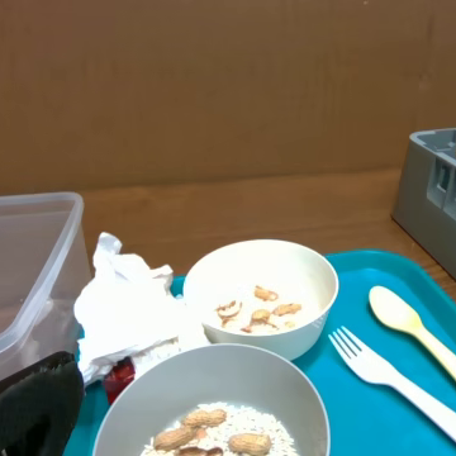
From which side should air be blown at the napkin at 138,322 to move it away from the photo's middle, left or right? right
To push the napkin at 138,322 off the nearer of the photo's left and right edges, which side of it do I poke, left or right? right
